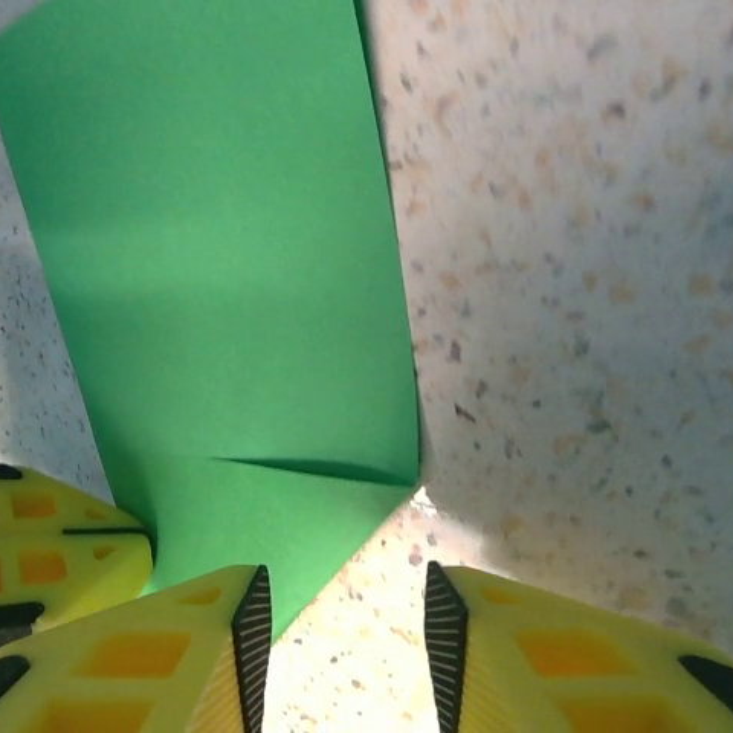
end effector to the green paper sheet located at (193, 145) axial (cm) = 6.2
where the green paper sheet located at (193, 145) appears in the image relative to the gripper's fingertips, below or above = above
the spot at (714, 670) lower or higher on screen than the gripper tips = lower
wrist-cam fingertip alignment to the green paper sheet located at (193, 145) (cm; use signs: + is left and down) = (3.2, -6.0)
